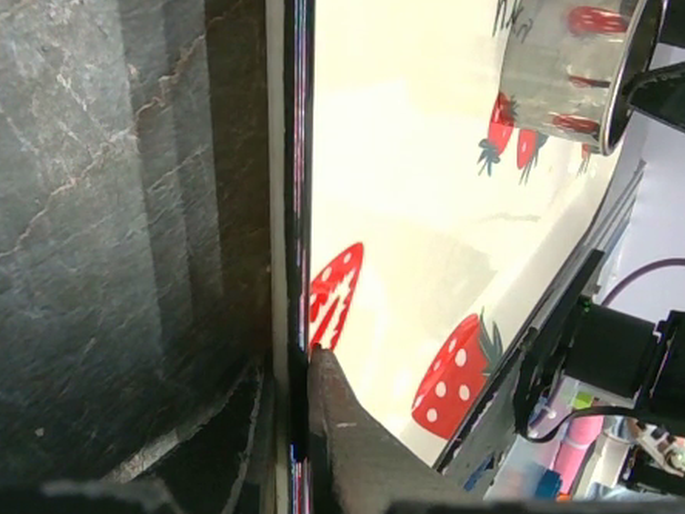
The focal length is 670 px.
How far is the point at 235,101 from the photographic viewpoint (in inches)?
4.51

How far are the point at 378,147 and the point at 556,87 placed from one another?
3.37 inches

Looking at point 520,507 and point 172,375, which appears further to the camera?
point 172,375

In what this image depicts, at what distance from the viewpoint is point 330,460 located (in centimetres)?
8.9

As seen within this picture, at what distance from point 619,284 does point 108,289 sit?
817mm

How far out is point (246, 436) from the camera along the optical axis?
98 millimetres

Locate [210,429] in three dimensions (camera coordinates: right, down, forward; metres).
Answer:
(-0.020, 0.026, 0.097)

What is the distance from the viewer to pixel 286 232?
117 mm

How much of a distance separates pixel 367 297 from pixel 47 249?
0.341 ft

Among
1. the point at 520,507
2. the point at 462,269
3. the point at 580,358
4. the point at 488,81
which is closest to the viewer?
the point at 520,507

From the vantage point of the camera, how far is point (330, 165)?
14.1 cm

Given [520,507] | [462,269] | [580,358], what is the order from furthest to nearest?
[580,358], [462,269], [520,507]

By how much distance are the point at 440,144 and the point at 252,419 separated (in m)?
0.112

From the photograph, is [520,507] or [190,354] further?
[190,354]

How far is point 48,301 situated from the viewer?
0.091 meters

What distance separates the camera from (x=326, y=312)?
0.161 m

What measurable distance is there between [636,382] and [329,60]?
446mm

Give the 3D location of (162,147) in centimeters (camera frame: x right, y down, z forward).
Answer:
(-2.8, -1.7, 10.2)

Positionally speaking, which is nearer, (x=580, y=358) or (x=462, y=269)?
(x=462, y=269)

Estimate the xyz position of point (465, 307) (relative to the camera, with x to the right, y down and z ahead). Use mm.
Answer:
(49, 21, 277)

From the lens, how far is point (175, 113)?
0.102m

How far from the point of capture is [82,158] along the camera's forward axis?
9.0 cm
